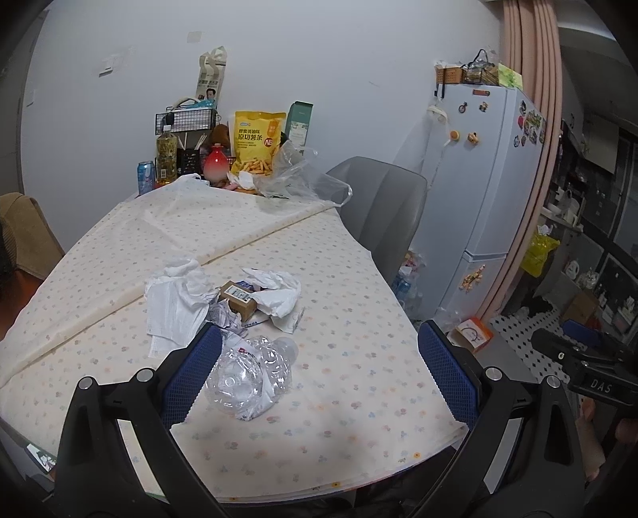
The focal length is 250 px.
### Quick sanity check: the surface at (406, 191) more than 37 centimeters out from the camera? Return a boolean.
true

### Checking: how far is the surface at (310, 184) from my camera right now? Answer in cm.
roughly 76.1 centimeters

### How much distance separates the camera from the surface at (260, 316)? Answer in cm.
roughly 31.4 centimeters

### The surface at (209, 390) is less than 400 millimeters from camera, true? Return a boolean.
true

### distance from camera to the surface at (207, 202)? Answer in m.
roughly 0.589 meters

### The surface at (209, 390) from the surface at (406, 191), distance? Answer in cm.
roughly 82.3 centimeters

